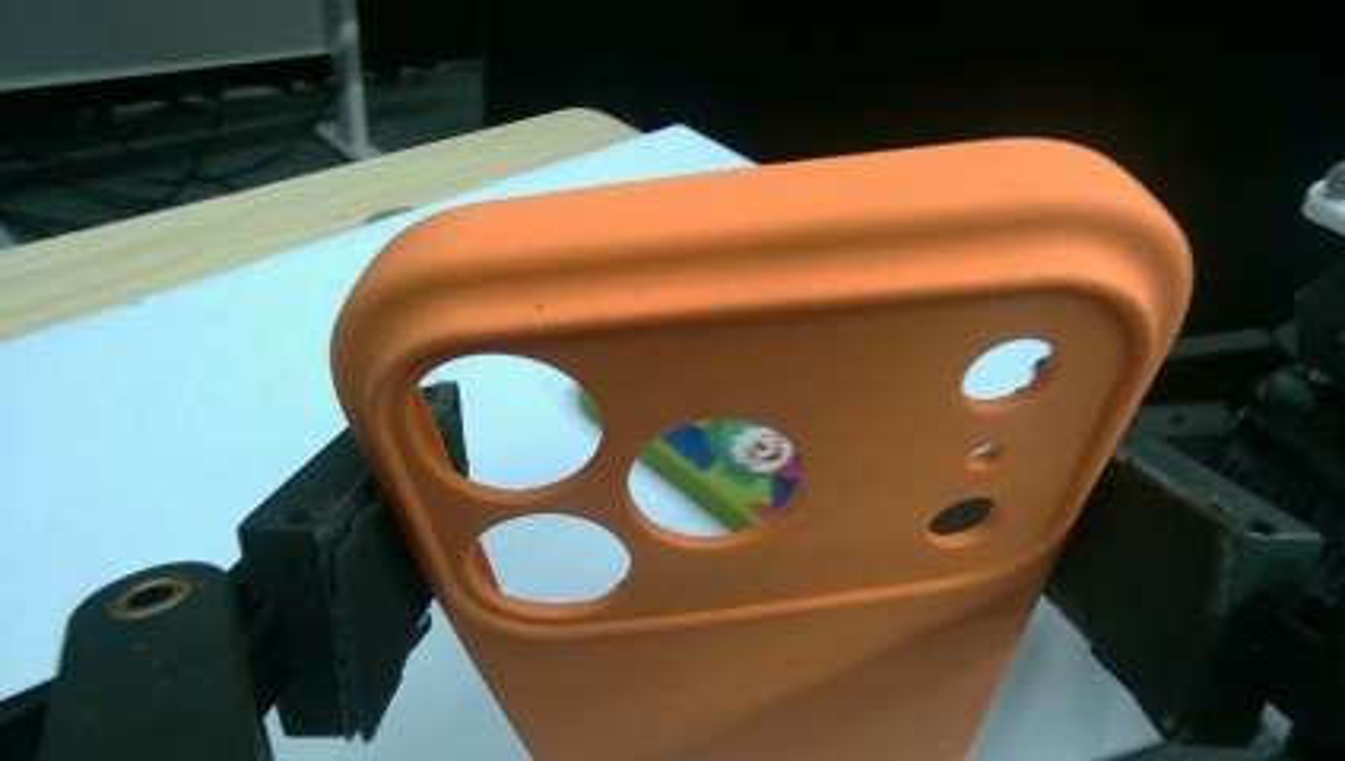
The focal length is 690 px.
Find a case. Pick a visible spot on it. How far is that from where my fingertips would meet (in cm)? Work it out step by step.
Where the fingertips would meet: at (731, 426), depth ≈ 11.4 cm
Case: at (794, 632), depth ≈ 8.4 cm
Forward = object depth − fingertip depth = 8.4 − 11.4 = -3.0 cm
Right of the fingertips ≈ 0.5 cm
Down from the fingertips ≈ 2.3 cm
Straight-line distance = √(forward² + right² + down²) = √((-3.0)² + 0.5² + 2.3²) = 3.8 cm
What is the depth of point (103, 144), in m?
1.57
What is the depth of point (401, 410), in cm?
6.2
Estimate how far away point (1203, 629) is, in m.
0.06
